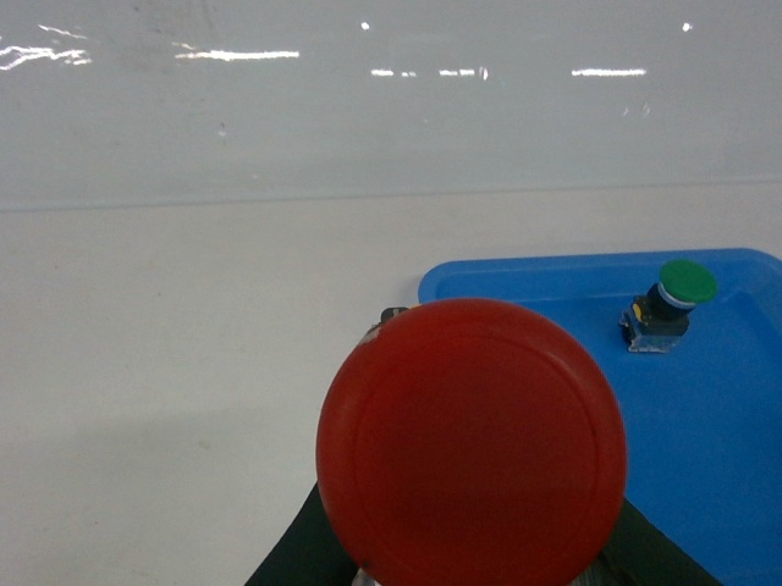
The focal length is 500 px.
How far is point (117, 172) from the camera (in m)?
0.459
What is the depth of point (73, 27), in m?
0.395
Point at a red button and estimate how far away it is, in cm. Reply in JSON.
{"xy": [473, 443], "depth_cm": 6.3}
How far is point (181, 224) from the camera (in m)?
0.462
